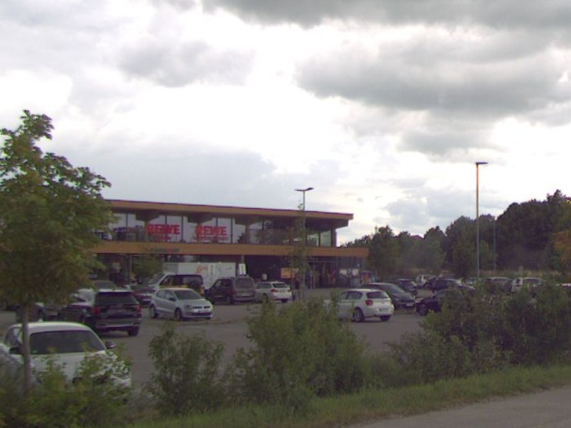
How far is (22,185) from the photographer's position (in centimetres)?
1185

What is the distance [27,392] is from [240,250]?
61877 millimetres

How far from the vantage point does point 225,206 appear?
262ft

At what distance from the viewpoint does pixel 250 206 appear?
81383 mm

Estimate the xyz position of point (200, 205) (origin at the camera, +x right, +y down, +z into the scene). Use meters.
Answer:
(-7.92, -0.78, 78.41)

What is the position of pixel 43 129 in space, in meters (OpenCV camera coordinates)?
(-3.53, -1.19, 12.48)

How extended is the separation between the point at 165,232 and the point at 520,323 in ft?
186

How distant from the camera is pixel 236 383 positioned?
43.9ft

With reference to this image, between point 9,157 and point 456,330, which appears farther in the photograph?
point 456,330

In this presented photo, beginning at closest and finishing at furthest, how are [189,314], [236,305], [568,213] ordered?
[568,213], [189,314], [236,305]

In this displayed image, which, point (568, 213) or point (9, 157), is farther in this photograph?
point (568, 213)

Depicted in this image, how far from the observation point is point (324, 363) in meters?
12.7

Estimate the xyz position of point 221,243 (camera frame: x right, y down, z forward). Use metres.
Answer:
(-5.54, 2.61, 72.53)

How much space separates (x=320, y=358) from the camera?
12593 millimetres

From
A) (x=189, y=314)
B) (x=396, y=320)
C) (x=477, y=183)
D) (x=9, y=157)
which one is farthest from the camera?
(x=477, y=183)

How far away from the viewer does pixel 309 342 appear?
11.9 meters

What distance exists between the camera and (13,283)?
12.1 m

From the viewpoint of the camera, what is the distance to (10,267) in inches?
493

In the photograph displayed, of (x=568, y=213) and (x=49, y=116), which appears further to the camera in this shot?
(x=568, y=213)

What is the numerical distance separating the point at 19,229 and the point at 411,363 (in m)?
7.17

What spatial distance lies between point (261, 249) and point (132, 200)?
40.6ft

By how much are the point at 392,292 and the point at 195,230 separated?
3144 centimetres

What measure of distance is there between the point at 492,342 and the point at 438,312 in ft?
10.7
